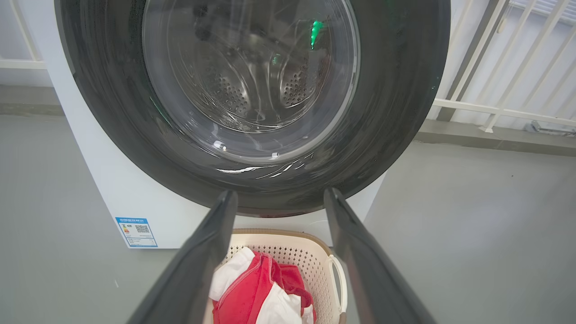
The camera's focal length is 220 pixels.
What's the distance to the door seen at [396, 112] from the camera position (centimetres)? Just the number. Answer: 34.7
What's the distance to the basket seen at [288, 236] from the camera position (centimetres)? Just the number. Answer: 50.1
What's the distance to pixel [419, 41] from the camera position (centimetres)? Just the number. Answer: 28.7
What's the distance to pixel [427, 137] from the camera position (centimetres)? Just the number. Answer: 126.8
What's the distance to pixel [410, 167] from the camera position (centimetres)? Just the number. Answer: 106.5
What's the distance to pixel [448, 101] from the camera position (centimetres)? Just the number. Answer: 128.3
